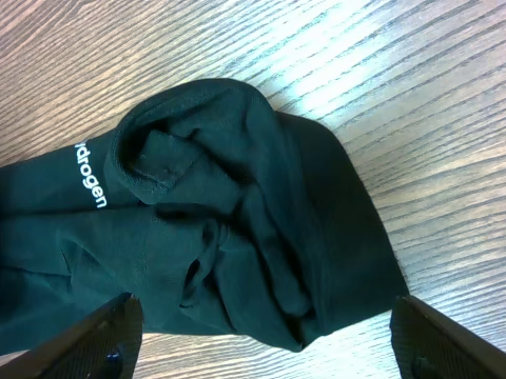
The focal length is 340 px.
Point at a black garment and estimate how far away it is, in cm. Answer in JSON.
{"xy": [203, 212], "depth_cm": 23.3}
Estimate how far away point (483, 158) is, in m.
0.21
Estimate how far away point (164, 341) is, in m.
0.29
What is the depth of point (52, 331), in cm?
29.4
